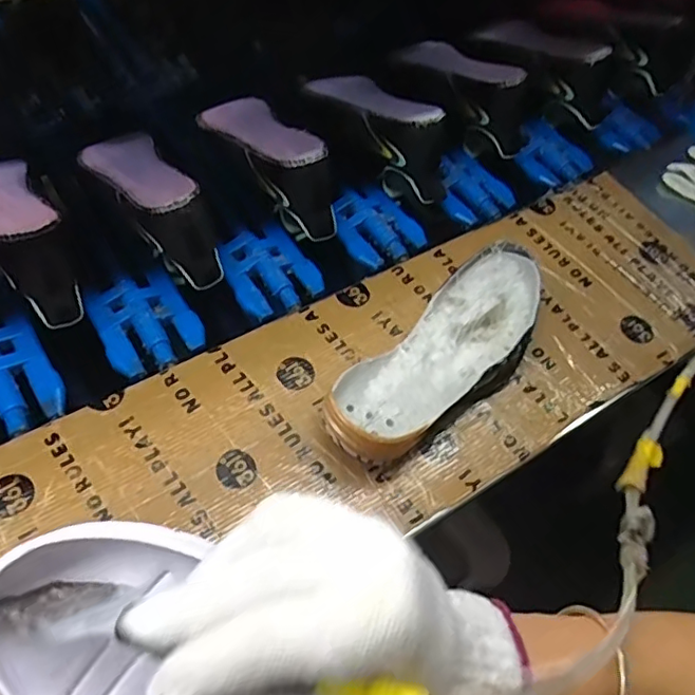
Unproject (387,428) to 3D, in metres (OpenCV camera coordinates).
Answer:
(0.033, 0.067, 0.507)

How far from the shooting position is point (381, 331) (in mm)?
587

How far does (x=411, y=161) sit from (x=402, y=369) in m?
0.279

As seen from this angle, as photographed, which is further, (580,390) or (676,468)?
(676,468)

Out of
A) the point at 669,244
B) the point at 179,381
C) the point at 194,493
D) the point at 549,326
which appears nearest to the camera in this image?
the point at 194,493

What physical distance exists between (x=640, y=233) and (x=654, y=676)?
20.52 inches

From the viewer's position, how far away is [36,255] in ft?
1.735

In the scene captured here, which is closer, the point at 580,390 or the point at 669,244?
the point at 580,390

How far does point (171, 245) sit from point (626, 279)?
1.561 ft

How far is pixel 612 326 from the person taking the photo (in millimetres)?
622

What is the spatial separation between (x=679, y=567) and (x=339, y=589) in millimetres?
969

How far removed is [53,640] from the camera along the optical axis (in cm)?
23.4

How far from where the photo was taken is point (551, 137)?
2.726 feet

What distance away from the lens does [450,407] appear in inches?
20.60

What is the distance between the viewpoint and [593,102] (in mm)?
787

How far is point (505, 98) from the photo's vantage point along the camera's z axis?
71.8cm

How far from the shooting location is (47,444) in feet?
1.617

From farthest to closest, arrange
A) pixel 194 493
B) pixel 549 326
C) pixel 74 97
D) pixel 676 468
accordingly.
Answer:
pixel 676 468 > pixel 74 97 > pixel 549 326 > pixel 194 493

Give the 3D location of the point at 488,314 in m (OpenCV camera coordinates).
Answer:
(0.130, -0.031, 0.563)

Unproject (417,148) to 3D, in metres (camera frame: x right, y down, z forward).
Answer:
(0.077, -0.219, 0.673)

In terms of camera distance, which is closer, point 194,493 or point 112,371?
point 194,493

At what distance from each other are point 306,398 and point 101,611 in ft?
1.010

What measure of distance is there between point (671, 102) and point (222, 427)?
2.714 ft
